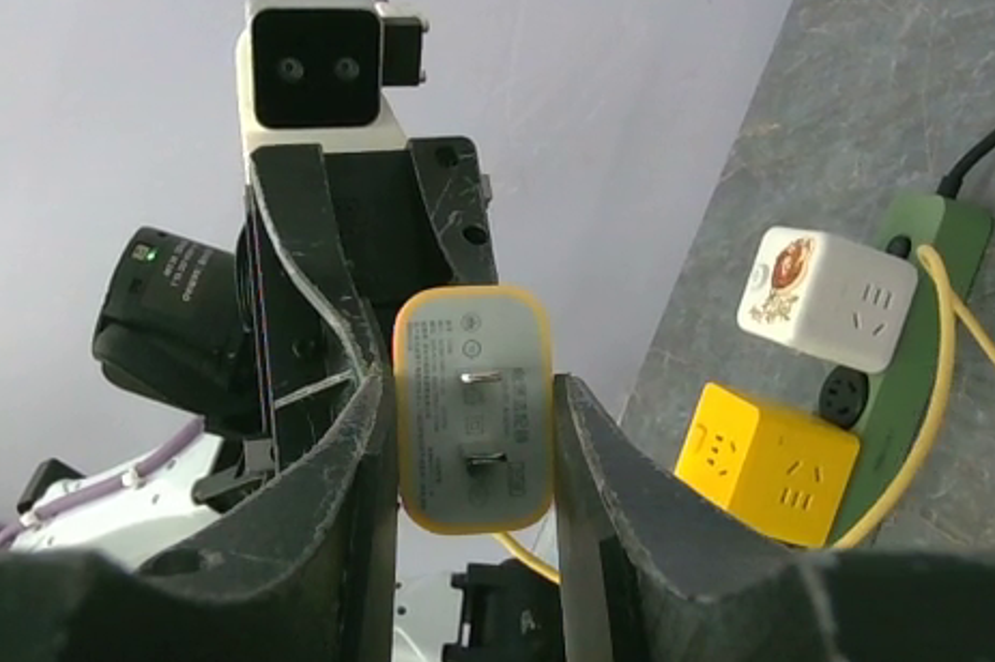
Which way should someone move the yellow cube adapter located at column 768, row 458 so it appears centred left-to-right in the photo, with the camera unchanged?
Answer:
Left.
Which direction, right or left, takes the gripper farther from the white cube adapter located at column 826, row 301?
Answer:
Left.
In which horizontal direction in the image must the green power strip be moved to line up with the gripper?
Answer:
Left.
Within the camera frame, is the white cube adapter located at column 826, row 301 situated up or down from the yellow cube adapter located at column 768, row 458?
Answer:
Up.
